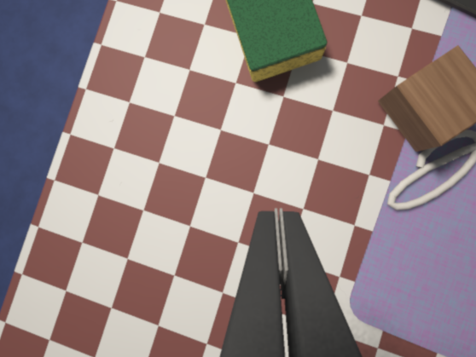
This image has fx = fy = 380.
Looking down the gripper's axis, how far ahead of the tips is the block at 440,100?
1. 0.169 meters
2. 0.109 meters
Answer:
1.
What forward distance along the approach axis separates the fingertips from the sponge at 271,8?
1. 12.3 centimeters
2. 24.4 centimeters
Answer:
2.
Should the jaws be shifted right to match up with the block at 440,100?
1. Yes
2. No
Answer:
1.
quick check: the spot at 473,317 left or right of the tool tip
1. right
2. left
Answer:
1.
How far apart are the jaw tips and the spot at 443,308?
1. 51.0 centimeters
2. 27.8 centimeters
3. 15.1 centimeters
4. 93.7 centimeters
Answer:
2.
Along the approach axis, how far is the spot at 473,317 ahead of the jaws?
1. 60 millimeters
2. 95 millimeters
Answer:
2.
